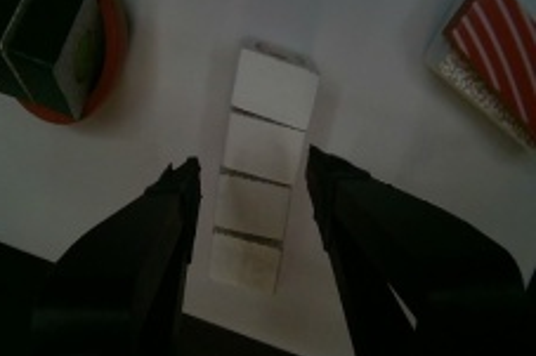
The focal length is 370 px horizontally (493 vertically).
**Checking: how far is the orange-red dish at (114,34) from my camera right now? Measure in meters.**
0.184 m.

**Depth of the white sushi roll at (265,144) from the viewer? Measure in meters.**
0.181 m.

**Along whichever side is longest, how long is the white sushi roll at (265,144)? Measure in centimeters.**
3.5 cm.

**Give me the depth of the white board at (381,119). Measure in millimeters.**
203 mm.

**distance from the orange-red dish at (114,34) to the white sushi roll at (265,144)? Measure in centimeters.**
8.5 cm.

